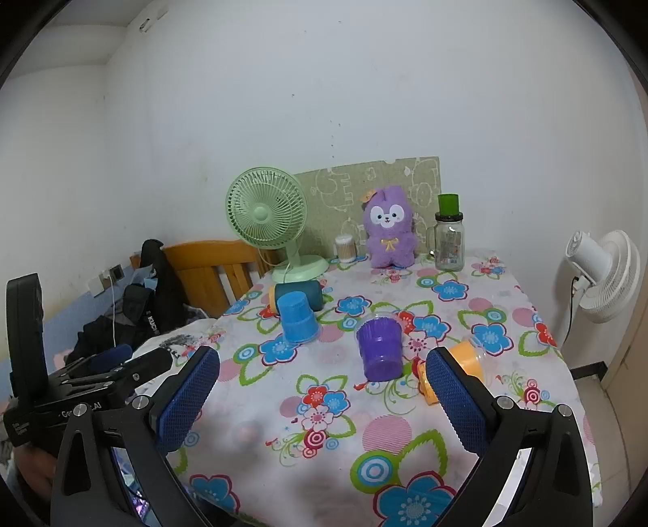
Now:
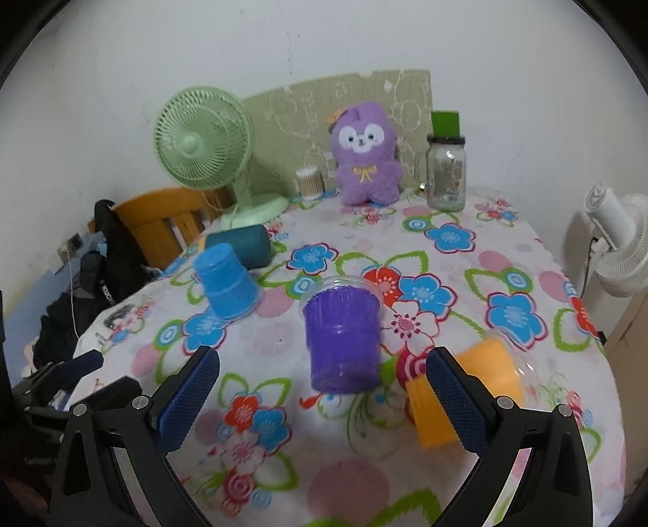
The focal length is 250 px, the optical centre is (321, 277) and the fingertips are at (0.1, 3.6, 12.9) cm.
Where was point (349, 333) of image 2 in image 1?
[386, 342]
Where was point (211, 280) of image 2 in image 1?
[291, 314]
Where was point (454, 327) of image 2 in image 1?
[447, 344]
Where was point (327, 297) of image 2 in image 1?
[373, 323]
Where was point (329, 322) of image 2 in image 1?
[375, 336]
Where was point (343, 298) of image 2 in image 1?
[382, 323]
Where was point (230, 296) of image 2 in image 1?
[303, 326]
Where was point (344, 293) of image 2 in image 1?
[382, 321]
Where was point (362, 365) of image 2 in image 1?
[394, 360]
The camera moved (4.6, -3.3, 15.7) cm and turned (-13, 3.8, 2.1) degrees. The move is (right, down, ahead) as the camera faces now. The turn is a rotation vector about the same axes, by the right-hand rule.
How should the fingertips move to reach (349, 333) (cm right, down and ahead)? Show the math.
In image 1: (386, 342)
Lens distortion: too large to triangulate
Estimated depth ≈ 18.2 cm
Right of the camera = (x − centre x) × depth / focal length = (349 − 321) × 18.2 / 250 = 2.0 cm
Down from the camera = (y − centre y) × depth / focal length = (333 − 277) × 18.2 / 250 = 4.1 cm
From the fingertips = (right, down, depth) − fingertips = (2.0, 4.1, 18.2) − (0.1, 3.6, 12.9) = (1.9, 0.5, 5.3) cm
Between the fingers? no
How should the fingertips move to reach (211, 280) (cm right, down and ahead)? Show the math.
In image 1: (291, 314)
Lens distortion: too large to triangulate
Estimated depth ≈ 26.4 cm
Right of the camera ≈ -12.6 cm
Down from the camera ≈ 0.3 cm
From the fingertips = (right, down, depth) − fingertips = (-12.6, 0.3, 26.4) − (0.1, 3.6, 12.9) = (-12.7, -3.3, 13.5) cm
Between the fingers? no
